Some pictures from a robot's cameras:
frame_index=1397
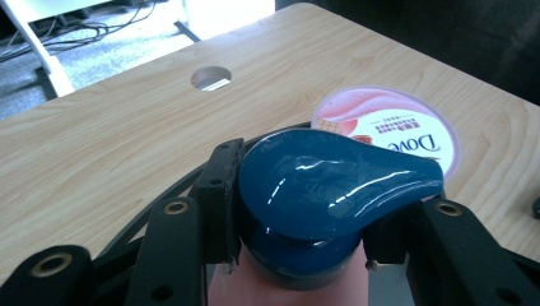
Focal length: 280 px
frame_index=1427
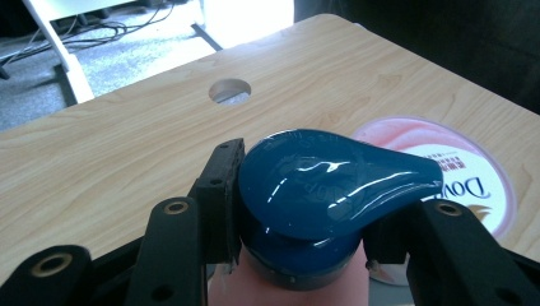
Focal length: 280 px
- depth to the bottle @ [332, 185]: 0.075 metres
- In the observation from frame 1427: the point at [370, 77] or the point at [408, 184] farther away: The point at [370, 77]
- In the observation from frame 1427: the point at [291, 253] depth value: 0.079 metres
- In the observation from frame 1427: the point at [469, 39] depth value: 1.013 metres
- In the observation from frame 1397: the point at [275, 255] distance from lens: 0.081 metres
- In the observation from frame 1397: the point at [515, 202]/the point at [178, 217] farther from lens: The point at [515, 202]
